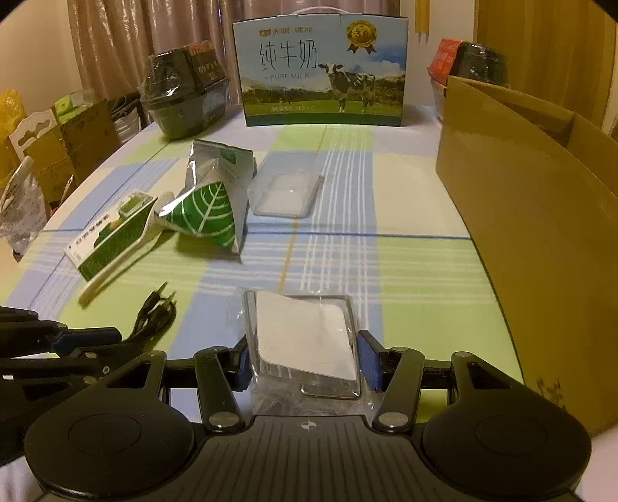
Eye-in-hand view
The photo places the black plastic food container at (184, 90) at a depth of 38.1 centimetres.
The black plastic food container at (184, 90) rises 16.0 centimetres from the table.
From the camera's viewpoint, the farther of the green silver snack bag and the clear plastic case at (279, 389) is the green silver snack bag.
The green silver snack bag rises 4.9 centimetres from the table.
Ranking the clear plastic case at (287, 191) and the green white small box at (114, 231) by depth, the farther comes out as the clear plastic case.
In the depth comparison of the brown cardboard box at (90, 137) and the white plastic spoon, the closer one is the white plastic spoon.
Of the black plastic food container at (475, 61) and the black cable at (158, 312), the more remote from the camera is the black plastic food container.
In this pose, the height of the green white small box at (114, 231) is 3.0 centimetres.
